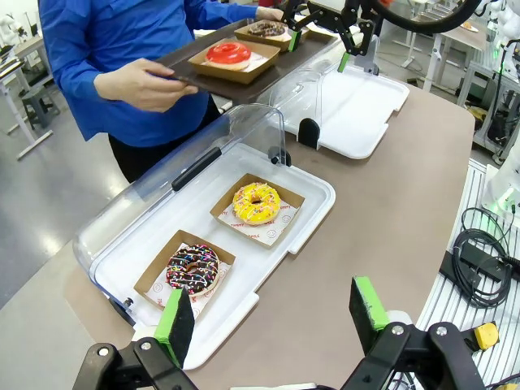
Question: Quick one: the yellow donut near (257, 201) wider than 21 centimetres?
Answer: No

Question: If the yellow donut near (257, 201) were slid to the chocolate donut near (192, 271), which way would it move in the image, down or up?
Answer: Down

